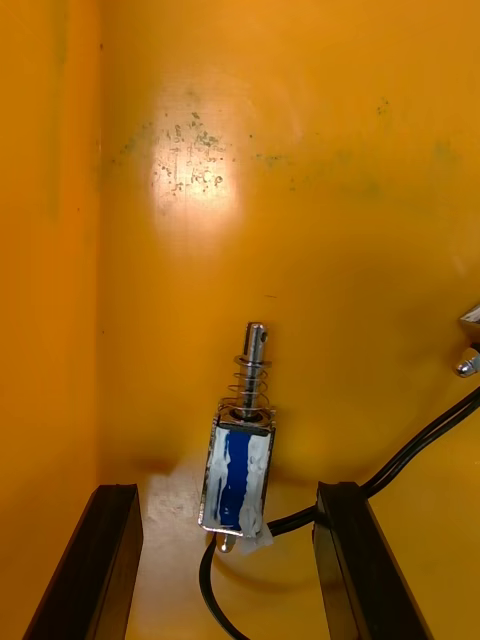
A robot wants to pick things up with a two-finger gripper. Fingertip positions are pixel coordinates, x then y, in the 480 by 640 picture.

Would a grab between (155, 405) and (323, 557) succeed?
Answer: Yes

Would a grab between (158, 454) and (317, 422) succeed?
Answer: Yes

